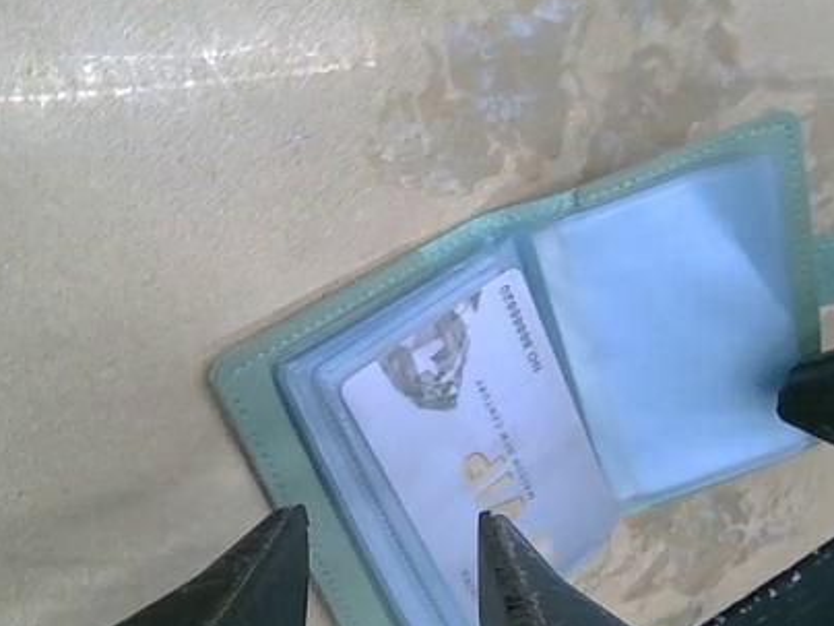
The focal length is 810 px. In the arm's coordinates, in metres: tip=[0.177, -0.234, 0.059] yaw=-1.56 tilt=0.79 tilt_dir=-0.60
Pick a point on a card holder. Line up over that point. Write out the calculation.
Card holder: pixel (570, 364)
Spot straight below the gripper: (297, 460)
Gap right in the image ≈ 0.074 m
Gap up in the image ≈ 0.017 m
Image right, in the arm's axes = (cos(yaw), sin(yaw)) = (cos(-1.56), sin(-1.56)) = (0.011, -1.000)
Image up, in the arm's axes = (-sin(yaw), cos(yaw)) = (1.000, 0.011)
Move = gap right × image right + gap up × image up = 0.074 × (0.011, -1.000) + 0.017 × (1.000, 0.011) = (0.018, -0.074) m
Goal = tip + move = (0.177, -0.234) + (0.018, -0.074) = (0.195, -0.308) m
Length of the move = √(0.018² + (-0.074)²) = 0.076 m
Lined up before moving (within 0.02 m)? 0.076 ≥ 0.02, so no
